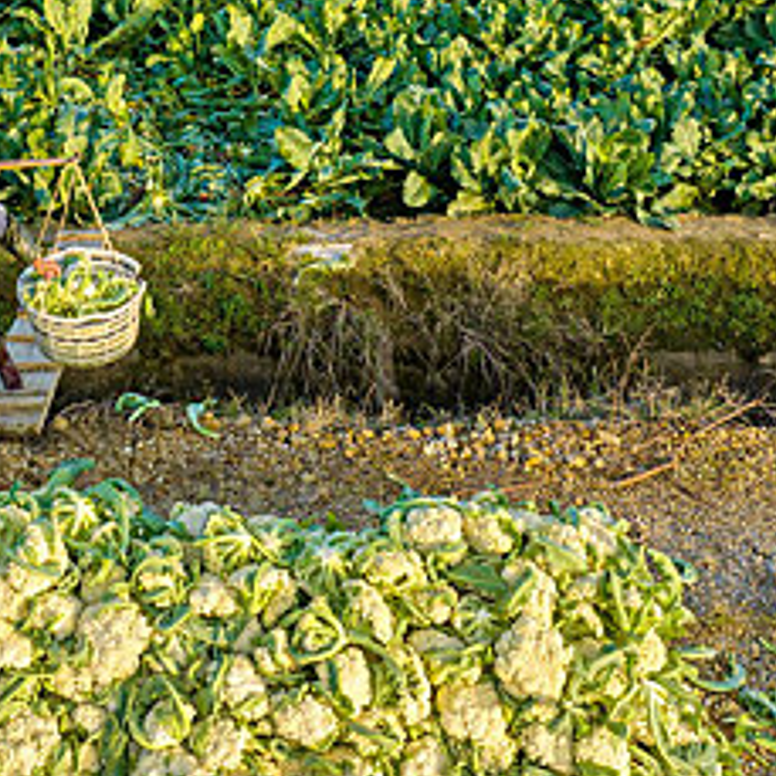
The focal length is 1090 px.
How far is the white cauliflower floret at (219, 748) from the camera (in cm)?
318.8
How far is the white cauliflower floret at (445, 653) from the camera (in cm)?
339.3
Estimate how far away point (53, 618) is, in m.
3.49
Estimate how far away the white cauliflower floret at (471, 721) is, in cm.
330.5
